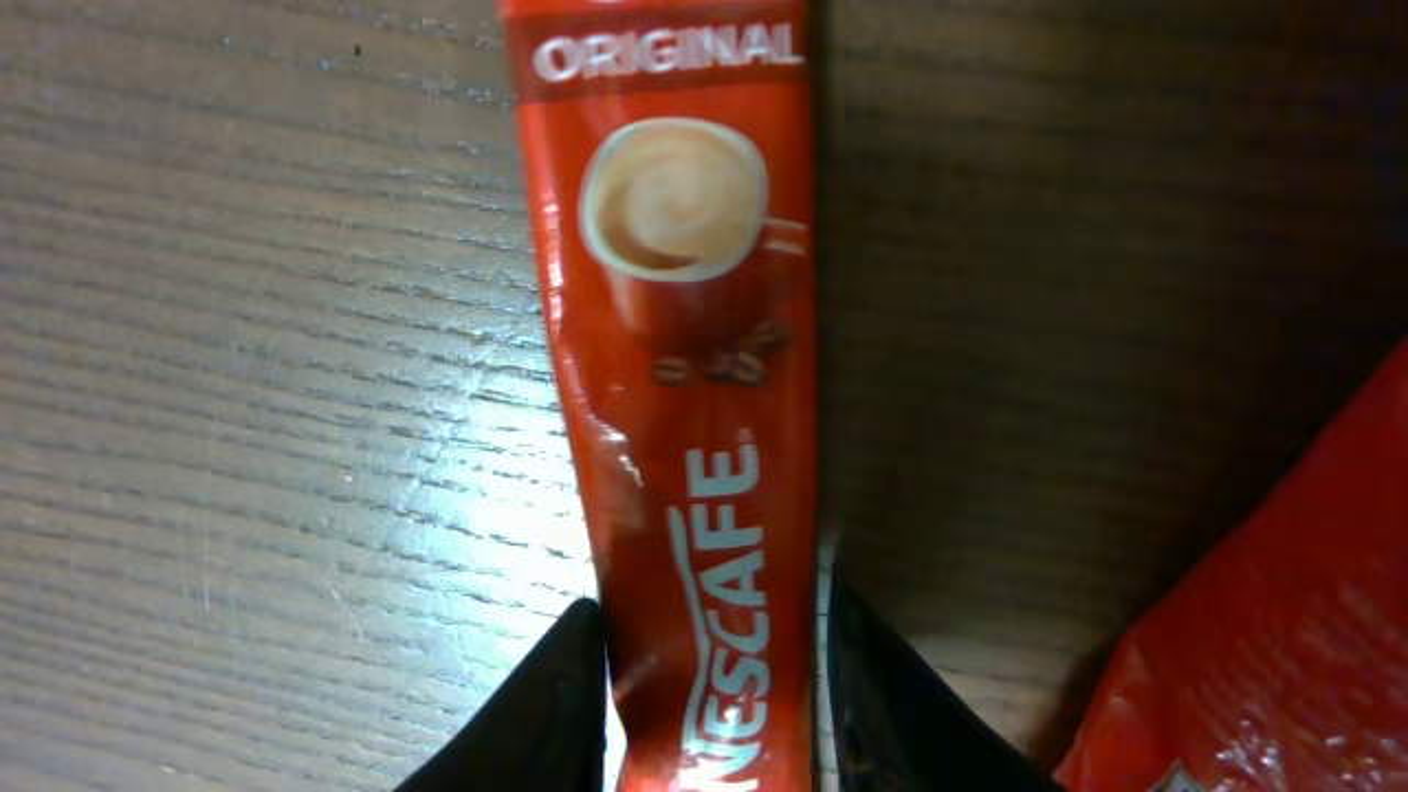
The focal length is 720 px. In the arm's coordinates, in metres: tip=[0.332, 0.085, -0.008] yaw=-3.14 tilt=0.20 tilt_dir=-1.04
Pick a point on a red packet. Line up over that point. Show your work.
Red packet: pixel (663, 84)
Spot straight below the gripper: (696, 655)
Error right in the image ~ -0.003 m
Error up in the image ~ 0.069 m
Image right, in the arm's axes = (cos(yaw), sin(yaw)) = (cos(-3.14), sin(-3.14)) = (-1.000, -0.002)
Image up, in the arm's axes = (-sin(yaw), cos(yaw)) = (0.002, -1.000)
Move = error right * image right + error up * image up = -0.003 * (-1.000, -0.002) + 0.069 * (0.002, -1.000) = (0.003, -0.069) m
New position = tip + move = (0.332, 0.085) + (0.003, -0.069) = (0.335, 0.016) m
Length of the move = sqrt(0.003**2 + (-0.069)**2) = 0.069 m
Already lined up (within 0.02 m)? 0.069 >= 0.02, so no
